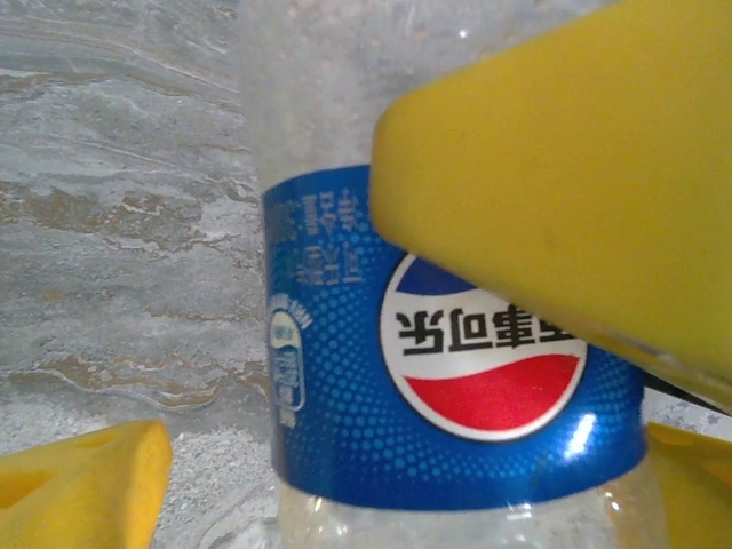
Can you tell me whether the blue label at 458,378 or point 86,292 is closer to the camera?
A) point 86,292 B) the blue label at 458,378
Answer: B
If you stretched a string from the blue label at 458,378 straight to point 183,45, how long would it be?
A) 42.7 centimeters B) 82.9 centimeters
Answer: A
Where along the depth axis is point 164,482, counting from the camera?
A) 13.4 centimeters B) 9.3 centimeters
Answer: B
From the camera, how far is point 183,45?
A) 38.1 centimeters B) 79.3 centimeters C) 165.1 centimeters
Answer: A
Compute the depth of point 25,197 in camera coordinates.
A) 58.8 centimeters B) 23.8 centimeters C) 37.4 centimeters
Answer: B
Point 149,166 is how far from the camera?
A) 51.6 centimeters B) 29.9 centimeters
Answer: B
If I drew a straight line from point 116,438 to point 86,292, how long would it be?
A) 9.6 centimeters B) 36.4 centimeters C) 18.7 centimeters D) 4.9 centimeters
Answer: C
how far away is point 213,97 from the camera in this shot
A) 37.3 centimeters B) 8.1 centimeters C) 17.4 centimeters D) 3.8 centimeters
Answer: A
